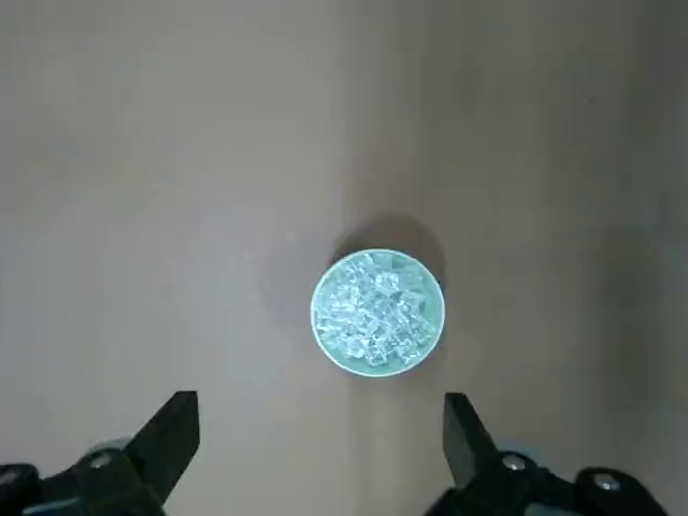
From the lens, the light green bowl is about 16.9 inches away.
